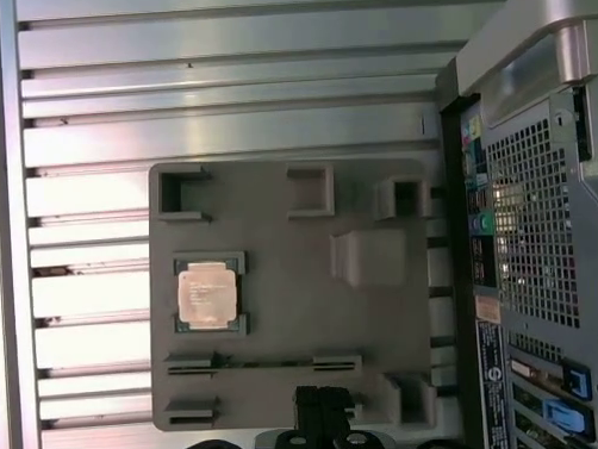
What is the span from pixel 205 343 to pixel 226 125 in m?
0.172

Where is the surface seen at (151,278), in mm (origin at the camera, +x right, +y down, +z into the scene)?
(-114, 42, 364)

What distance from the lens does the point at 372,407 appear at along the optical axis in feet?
1.193

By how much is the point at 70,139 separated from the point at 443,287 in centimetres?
32.0

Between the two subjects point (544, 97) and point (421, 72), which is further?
point (421, 72)

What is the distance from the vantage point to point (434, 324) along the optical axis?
37.7 cm

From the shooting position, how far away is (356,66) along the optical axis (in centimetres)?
38.5

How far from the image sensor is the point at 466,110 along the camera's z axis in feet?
1.161

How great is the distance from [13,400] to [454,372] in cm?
34.8

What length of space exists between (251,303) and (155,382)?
3.78 inches

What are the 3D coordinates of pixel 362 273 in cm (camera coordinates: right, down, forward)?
(3.1, 2.4, 23.2)

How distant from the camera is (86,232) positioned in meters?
0.369

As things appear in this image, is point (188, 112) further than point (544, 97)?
Yes

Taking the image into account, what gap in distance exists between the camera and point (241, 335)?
0.352 m

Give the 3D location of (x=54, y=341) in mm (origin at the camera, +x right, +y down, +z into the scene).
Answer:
(-192, 92, 364)

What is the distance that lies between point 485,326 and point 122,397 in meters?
0.286

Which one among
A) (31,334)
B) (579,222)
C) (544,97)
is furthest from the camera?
(31,334)

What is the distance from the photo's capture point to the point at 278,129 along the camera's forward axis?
1.244ft

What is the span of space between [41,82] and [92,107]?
0.151 ft

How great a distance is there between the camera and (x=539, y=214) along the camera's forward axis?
10.52 inches

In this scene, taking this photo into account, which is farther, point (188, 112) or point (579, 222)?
point (188, 112)

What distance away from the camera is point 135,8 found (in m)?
0.379

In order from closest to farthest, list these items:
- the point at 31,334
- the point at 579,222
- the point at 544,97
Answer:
the point at 579,222
the point at 544,97
the point at 31,334
